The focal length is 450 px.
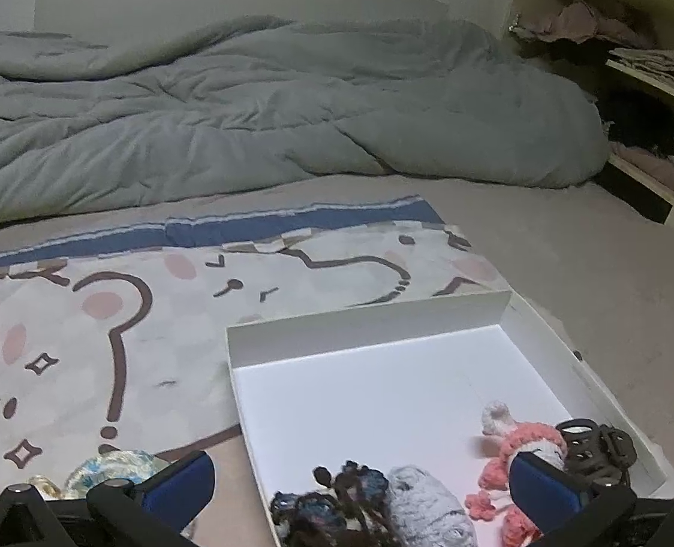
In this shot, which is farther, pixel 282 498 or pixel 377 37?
pixel 377 37

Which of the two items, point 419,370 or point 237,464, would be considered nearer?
point 237,464

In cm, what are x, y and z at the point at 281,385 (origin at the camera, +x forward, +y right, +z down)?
(38.7, -5.0, 9.8)

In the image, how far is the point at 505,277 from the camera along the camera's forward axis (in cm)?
62.1

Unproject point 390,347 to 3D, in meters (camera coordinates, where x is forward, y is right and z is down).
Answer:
(0.442, 0.053, 0.074)

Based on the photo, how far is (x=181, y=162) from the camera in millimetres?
676

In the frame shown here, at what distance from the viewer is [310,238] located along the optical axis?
58.0 cm

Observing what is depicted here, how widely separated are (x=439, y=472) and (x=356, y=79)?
87.3 centimetres

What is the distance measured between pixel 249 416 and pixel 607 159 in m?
1.161

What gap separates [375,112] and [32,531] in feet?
2.777

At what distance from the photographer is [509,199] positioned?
34.37 inches

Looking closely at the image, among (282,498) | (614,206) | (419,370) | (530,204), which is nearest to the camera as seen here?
(282,498)

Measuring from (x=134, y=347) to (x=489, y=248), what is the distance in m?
0.528

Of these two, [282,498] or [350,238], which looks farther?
[350,238]

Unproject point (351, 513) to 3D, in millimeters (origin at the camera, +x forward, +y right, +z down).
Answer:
(241, 7, 143)

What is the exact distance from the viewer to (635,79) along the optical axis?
3.342 feet

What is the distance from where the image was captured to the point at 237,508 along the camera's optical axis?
0.284 meters

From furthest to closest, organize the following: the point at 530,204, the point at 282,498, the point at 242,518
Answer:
the point at 530,204 > the point at 242,518 > the point at 282,498

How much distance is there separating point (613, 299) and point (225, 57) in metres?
0.905

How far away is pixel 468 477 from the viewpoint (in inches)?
12.69

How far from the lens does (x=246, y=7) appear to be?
1.004 m

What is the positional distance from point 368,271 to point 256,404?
239 mm

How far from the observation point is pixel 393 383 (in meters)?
0.402
